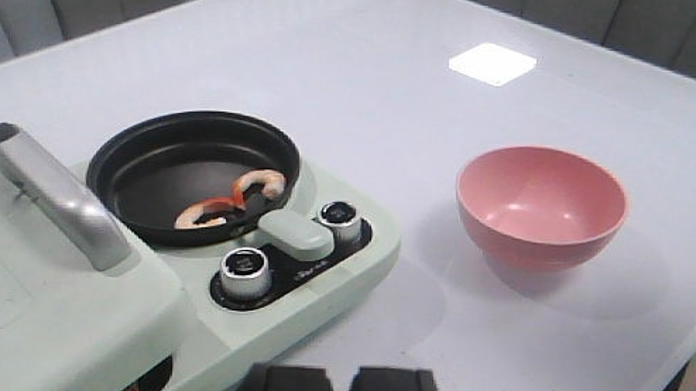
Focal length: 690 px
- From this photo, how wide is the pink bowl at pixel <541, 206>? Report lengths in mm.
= 132
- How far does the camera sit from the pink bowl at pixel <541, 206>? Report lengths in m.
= 0.61
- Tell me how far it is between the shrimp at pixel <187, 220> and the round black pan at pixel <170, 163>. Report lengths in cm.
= 9
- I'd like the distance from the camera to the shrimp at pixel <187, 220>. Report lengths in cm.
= 53
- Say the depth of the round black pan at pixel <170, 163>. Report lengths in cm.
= 60
